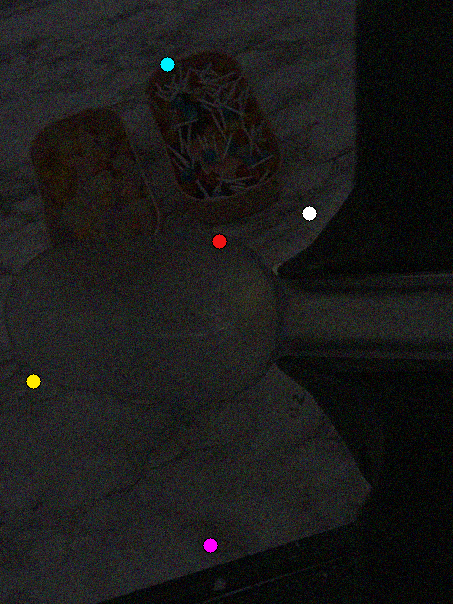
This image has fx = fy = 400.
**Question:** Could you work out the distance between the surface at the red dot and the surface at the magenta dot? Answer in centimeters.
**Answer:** 25.3 cm

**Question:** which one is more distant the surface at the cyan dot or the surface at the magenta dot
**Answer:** the surface at the cyan dot

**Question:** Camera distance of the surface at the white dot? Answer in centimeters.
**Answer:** 37.7 cm

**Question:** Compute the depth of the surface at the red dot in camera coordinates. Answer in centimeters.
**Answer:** 13.3 cm

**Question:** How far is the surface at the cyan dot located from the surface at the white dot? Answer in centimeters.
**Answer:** 22.1 cm

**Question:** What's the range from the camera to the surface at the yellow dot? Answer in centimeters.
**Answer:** 35.6 cm

